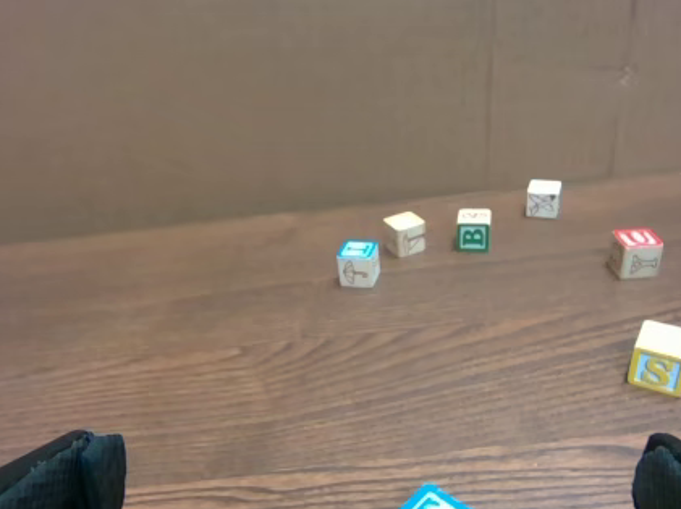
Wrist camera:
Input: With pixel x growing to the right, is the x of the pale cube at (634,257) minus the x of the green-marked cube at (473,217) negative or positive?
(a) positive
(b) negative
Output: (a)
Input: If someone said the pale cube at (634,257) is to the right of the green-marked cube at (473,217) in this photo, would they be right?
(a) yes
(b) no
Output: (a)
